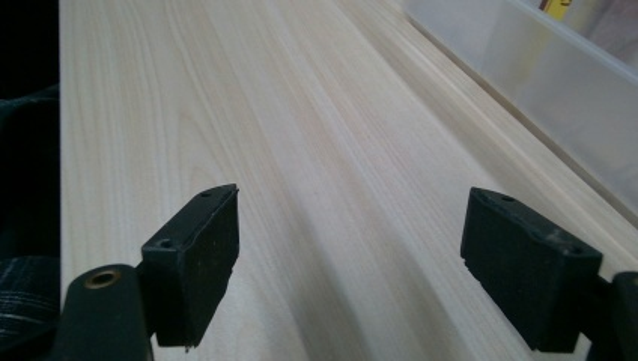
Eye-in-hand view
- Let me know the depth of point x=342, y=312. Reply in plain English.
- The camera sees point x=342, y=312 at a depth of 12.1 cm.
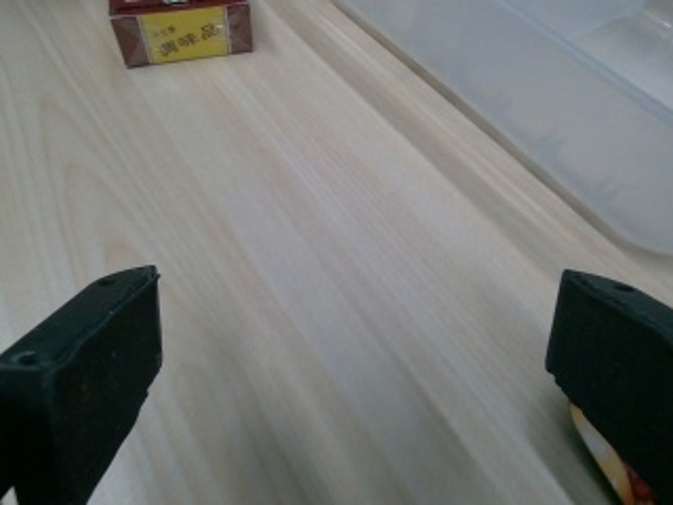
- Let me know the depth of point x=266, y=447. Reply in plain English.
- The camera sees point x=266, y=447 at a depth of 12.1 cm.
